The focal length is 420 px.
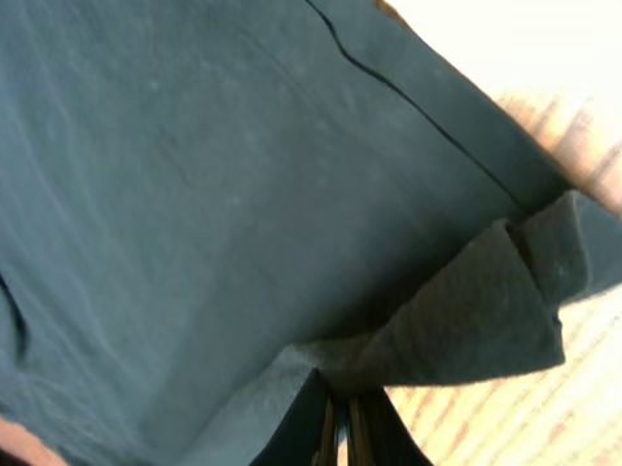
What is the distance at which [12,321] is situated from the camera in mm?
354

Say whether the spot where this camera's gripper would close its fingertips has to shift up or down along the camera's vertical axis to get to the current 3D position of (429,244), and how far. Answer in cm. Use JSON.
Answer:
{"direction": "up", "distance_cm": 3.1}

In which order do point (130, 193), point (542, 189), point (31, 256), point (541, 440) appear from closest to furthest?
1. point (542, 189)
2. point (541, 440)
3. point (130, 193)
4. point (31, 256)

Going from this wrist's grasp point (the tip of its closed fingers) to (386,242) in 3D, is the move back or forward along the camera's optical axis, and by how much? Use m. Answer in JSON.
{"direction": "forward", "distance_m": 0.060}

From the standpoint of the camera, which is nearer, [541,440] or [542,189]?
[542,189]

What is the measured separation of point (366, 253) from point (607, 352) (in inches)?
3.60

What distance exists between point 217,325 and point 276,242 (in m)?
0.07

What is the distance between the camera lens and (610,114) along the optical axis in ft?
0.35

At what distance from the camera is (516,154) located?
0.12 m

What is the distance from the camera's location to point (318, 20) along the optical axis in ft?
0.43

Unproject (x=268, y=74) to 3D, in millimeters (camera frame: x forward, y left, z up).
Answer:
(147, 14, 55)

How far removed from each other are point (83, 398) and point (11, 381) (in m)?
0.12

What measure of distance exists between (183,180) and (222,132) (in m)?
0.04

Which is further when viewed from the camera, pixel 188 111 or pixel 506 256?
pixel 188 111

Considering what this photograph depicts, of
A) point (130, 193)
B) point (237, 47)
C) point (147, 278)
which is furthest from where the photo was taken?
point (147, 278)

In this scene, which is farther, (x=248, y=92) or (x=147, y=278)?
(x=147, y=278)

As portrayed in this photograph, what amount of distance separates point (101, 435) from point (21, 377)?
0.10 meters

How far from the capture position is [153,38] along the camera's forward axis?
6.37 inches

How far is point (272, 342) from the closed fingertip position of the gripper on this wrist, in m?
0.12

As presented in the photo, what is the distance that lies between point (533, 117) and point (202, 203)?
0.445ft

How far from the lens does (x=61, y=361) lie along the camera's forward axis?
0.35m

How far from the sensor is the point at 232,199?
0.18m

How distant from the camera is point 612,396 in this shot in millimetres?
145

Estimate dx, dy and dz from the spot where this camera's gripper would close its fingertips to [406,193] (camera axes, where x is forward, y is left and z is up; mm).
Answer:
(48, -26, 48)

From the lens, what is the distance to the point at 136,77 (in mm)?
174

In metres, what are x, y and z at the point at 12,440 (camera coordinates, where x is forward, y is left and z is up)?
(0.534, 0.360, -0.252)

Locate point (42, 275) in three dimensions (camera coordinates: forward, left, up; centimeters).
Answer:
(29.5, 18.1, -2.8)
